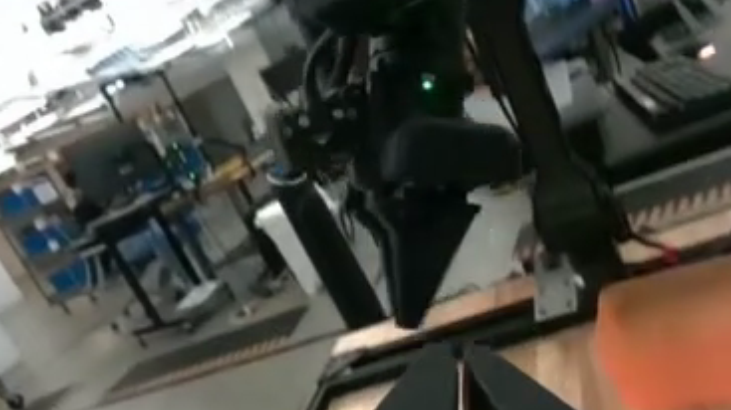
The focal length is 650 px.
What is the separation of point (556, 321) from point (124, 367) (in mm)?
4192

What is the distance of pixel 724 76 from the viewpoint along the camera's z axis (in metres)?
1.024

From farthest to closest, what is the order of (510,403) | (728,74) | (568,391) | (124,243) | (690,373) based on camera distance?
1. (124,243)
2. (728,74)
3. (568,391)
4. (690,373)
5. (510,403)

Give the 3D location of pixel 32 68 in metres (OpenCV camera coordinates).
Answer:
(-2.598, -1.056, 5.280)

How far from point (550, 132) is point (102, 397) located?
157.86 inches

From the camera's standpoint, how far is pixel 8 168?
17.645ft

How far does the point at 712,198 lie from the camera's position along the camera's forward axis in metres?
0.975

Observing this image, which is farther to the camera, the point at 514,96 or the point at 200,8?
the point at 200,8

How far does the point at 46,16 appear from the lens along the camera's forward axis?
522.6 centimetres

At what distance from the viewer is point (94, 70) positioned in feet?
17.519

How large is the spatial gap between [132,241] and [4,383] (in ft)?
5.171

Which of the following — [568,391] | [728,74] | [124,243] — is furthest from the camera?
[124,243]

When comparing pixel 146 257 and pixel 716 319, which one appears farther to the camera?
pixel 146 257

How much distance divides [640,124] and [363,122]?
0.864 m

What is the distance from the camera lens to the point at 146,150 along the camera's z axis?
4547 mm

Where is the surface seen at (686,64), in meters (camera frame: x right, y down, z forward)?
(0.611, -0.266, 1.217)

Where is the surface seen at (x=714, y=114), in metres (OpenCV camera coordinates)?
(0.528, -0.137, 0.958)

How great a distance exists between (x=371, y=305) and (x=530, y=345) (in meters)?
1.425

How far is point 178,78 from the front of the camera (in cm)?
540.2

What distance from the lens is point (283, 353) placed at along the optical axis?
3.366m

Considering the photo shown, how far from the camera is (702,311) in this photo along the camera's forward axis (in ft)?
1.828

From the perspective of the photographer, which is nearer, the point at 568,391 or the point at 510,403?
the point at 510,403

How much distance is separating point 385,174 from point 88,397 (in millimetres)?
4385
